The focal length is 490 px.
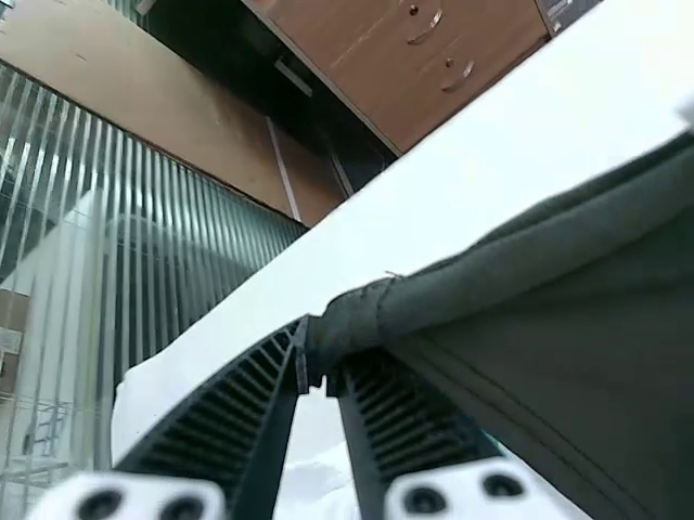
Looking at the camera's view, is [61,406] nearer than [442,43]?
Yes

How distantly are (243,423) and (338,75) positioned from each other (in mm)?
1364

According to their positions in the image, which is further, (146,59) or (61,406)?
(146,59)

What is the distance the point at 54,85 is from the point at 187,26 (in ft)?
2.29

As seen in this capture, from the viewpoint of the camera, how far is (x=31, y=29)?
41.05 inches

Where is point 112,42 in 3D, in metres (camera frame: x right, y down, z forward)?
(-0.595, -0.555, 1.246)

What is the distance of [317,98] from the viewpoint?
194.2 cm

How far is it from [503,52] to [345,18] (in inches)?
18.97

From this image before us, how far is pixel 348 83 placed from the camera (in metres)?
1.37

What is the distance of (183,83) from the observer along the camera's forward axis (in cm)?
141.1

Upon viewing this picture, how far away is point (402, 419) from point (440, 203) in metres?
0.40

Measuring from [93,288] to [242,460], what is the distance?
2.806 ft

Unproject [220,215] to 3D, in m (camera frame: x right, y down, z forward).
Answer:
(-0.313, -0.115, 1.215)

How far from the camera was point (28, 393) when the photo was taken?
66.8 centimetres

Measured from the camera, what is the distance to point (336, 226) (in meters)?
0.54

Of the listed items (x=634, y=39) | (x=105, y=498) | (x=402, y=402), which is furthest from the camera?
(x=634, y=39)

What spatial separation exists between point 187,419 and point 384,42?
1375mm

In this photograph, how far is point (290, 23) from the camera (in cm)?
122.1

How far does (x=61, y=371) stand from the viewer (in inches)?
28.22

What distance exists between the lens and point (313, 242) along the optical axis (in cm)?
55.3

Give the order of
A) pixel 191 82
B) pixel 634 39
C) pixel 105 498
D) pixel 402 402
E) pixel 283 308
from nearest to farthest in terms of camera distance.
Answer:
1. pixel 105 498
2. pixel 402 402
3. pixel 634 39
4. pixel 283 308
5. pixel 191 82

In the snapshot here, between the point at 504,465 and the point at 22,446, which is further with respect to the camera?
the point at 22,446

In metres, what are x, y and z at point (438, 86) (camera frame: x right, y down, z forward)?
(0.269, -0.515, 1.443)
